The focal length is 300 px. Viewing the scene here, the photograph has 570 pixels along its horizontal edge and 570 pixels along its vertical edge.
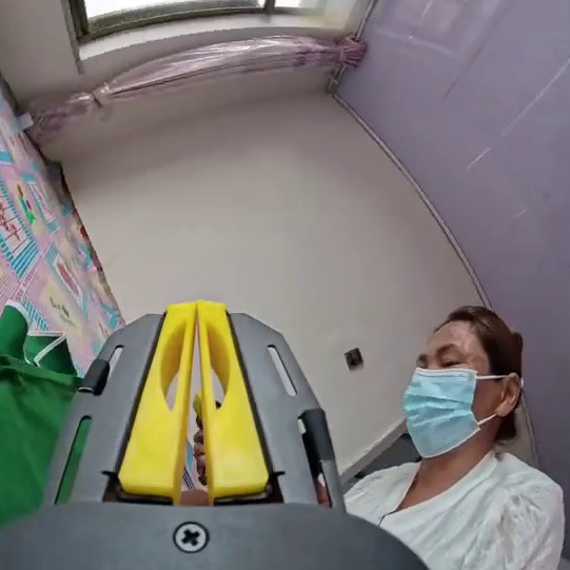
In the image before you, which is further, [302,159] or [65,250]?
[302,159]

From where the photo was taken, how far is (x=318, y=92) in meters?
2.68

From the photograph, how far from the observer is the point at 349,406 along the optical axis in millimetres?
1827

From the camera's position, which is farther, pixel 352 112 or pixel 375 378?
pixel 352 112

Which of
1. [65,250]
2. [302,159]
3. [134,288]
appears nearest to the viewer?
[65,250]

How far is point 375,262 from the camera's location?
2196mm

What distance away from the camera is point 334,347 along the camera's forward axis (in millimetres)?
1898

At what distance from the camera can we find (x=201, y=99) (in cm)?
193.8

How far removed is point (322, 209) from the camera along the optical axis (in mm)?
2176

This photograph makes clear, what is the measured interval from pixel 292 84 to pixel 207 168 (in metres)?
1.21

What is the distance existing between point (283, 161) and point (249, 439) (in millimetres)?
2339

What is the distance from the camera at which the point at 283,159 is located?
2204 millimetres

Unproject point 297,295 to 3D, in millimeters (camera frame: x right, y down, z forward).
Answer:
(82, 64, 1912)

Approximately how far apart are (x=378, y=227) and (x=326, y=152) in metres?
0.73

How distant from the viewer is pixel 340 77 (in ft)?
8.64

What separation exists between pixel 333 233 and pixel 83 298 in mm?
1661

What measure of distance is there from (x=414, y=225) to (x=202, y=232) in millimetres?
1751

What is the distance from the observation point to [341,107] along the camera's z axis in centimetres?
265.8

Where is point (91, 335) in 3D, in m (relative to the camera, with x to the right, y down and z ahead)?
(-0.713, 0.182, 0.933)

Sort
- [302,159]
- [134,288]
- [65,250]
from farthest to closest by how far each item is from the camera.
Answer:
[302,159] > [134,288] > [65,250]

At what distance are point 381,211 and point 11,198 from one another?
2.39 meters

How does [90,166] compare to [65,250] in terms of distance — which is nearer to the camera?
[65,250]

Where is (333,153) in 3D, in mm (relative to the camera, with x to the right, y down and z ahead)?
(441, -1082, 2398)
